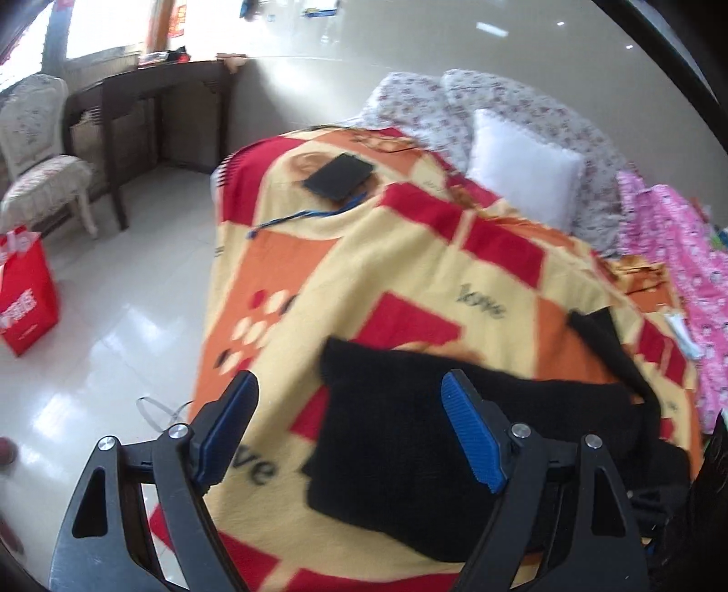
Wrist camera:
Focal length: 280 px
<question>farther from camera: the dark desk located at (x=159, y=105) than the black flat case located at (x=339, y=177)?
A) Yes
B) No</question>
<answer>A</answer>
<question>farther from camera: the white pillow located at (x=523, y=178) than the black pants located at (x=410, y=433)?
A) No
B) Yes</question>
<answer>B</answer>
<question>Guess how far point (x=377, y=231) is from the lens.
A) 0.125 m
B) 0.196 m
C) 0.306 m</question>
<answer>C</answer>
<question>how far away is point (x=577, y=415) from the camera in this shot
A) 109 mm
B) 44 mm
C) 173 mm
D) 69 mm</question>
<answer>C</answer>
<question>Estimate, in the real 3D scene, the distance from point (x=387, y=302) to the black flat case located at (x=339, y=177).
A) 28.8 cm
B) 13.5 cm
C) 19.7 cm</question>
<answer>A</answer>
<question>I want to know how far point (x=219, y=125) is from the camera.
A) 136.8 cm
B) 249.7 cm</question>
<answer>A</answer>
